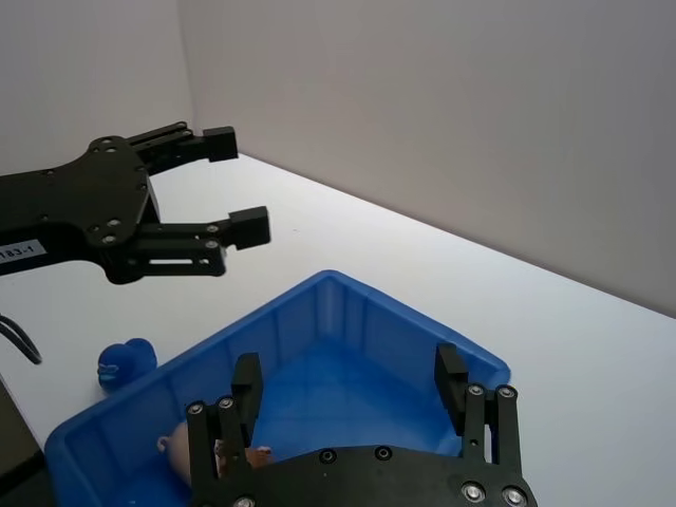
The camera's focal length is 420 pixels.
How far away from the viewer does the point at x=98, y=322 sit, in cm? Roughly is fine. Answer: ~42 cm
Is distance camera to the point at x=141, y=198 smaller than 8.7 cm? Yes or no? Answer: no
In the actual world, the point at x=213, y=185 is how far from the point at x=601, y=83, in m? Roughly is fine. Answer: ~0.55 m
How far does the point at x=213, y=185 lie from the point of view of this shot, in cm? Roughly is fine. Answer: ~69 cm
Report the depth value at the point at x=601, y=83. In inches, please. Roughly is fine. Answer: ~16 in
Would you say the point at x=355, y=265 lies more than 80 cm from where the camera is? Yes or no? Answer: no
